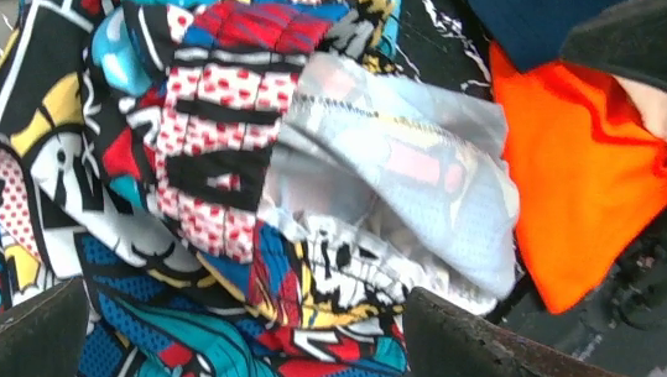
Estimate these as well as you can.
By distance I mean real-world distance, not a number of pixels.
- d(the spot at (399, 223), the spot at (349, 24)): 9 cm
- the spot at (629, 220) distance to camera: 41 cm
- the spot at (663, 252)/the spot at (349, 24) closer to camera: the spot at (349, 24)
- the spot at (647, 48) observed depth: 18 cm
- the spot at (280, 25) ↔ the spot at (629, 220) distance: 34 cm
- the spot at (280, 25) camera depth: 16 cm
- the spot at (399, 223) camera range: 26 cm
